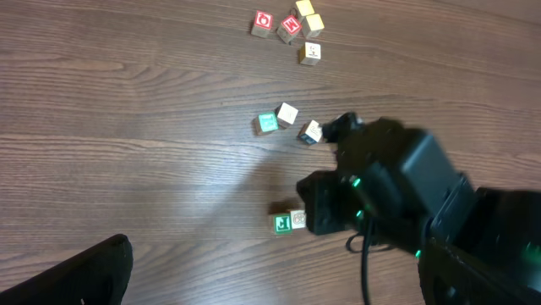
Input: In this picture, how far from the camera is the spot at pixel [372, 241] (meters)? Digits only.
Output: 0.261
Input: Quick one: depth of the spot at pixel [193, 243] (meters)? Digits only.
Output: 0.430
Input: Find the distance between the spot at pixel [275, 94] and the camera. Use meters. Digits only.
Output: 0.507
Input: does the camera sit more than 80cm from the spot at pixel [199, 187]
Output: No.
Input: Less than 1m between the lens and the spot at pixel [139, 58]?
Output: Yes.
